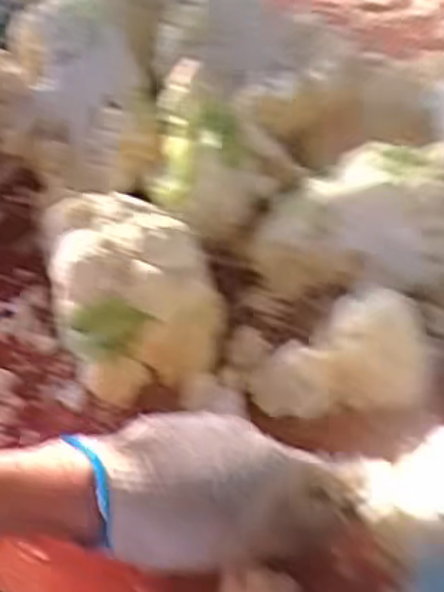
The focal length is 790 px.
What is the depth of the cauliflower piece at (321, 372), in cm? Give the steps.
Endpoints: (248, 394), (426, 334)
Physical span: about 11.4 cm
Span in the image = sqrt((426 - 248)^2 + (394 - 334)^2) = 188 px
Distance = focal length * physical span / span in the image = 790 * 11.4 / 188 = 47.9 cm
